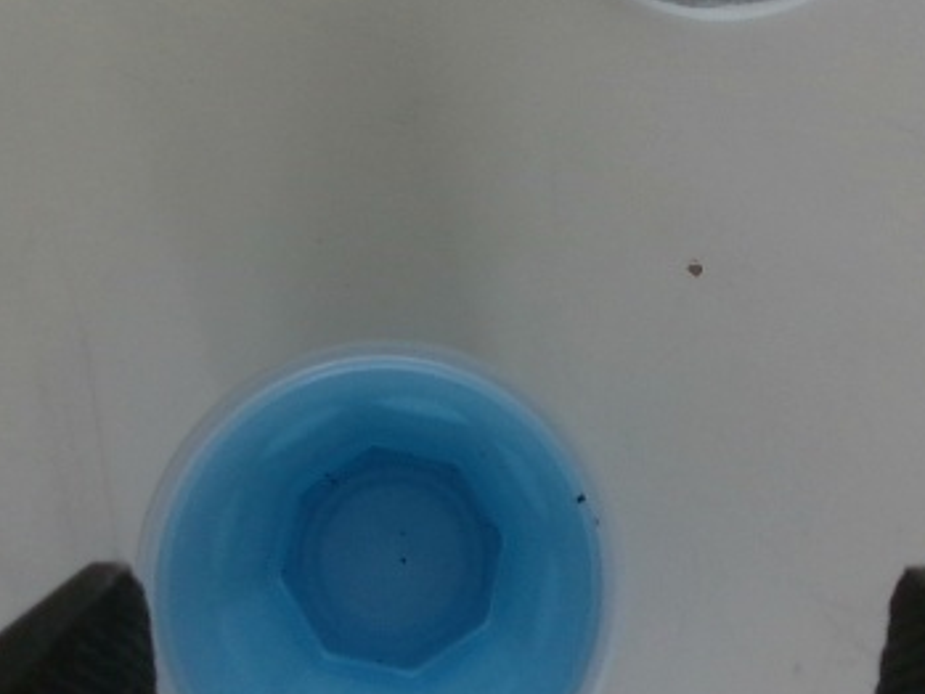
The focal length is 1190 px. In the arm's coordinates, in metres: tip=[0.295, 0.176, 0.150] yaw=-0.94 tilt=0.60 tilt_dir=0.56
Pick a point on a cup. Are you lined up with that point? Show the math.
Cup: pixel (380, 570)
Where the gripper would land, going straight down: (452, 652)
Error right in the image ~ -0.015 m
Error up in the image ~ 0.016 m
Image right, in the arm's axes = (cos(yaw), sin(yaw)) = (cos(-0.94), sin(-0.94)) = (0.590, -0.808)
Image up, in the arm's axes = (-sin(yaw), cos(yaw)) = (0.808, 0.590)
Move = error right * image right + error up * image up = -0.015 * (0.590, -0.808) + 0.016 * (0.808, 0.590) = (0.004, 0.022) m
New position = tip + move = (0.295, 0.176) + (0.004, 0.022) = (0.299, 0.198) m
Length of the move = sqrt(0.004**2 + 0.022**2) = 0.022 m
Lined up (within 0.02 m)? 0.022 >= 0.02, so no
